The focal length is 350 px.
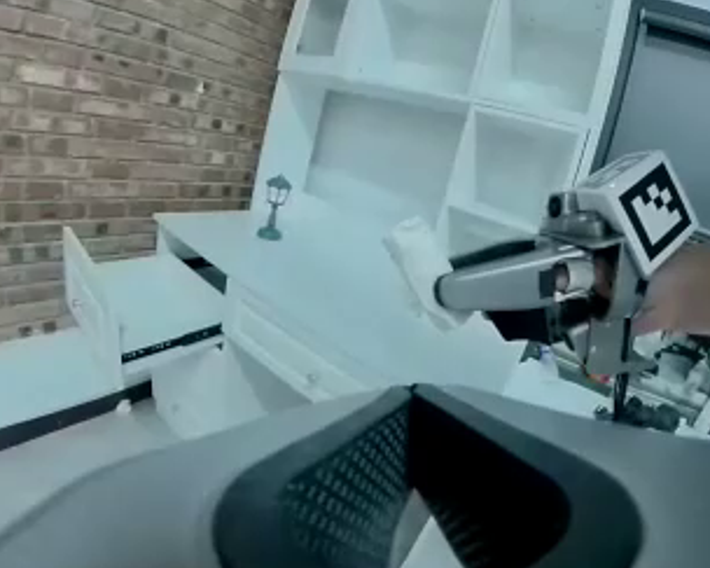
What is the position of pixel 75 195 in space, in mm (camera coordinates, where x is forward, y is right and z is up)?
(866, -806, 221)

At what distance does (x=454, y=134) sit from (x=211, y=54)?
0.85 meters

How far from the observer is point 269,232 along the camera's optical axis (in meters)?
1.04

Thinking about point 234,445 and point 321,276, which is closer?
point 234,445

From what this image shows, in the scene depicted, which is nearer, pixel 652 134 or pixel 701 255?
pixel 701 255

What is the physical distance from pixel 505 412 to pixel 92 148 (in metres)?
1.16

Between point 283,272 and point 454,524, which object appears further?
point 283,272

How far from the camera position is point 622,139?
39.86 inches

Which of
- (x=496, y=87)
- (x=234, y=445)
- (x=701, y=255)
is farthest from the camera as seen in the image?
(x=496, y=87)

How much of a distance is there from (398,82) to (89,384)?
1397mm

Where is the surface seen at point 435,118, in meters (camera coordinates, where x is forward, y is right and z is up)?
(1.071, 0.266, 0.554)

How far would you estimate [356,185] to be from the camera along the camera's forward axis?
1.30 metres

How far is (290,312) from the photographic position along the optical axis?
0.70 metres

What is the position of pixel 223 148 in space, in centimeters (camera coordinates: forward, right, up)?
(118.8, -48.8, 47.6)

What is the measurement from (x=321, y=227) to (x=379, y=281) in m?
0.40

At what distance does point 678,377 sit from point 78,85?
2.50m

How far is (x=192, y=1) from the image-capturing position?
2.707 feet

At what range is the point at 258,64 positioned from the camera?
1.12m

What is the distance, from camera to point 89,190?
0.89 m

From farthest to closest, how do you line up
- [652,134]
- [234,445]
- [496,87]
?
[652,134] → [496,87] → [234,445]

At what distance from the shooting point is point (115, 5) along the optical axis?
26.72 inches

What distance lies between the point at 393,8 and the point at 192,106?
2.417 feet

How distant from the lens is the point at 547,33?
2.430 feet
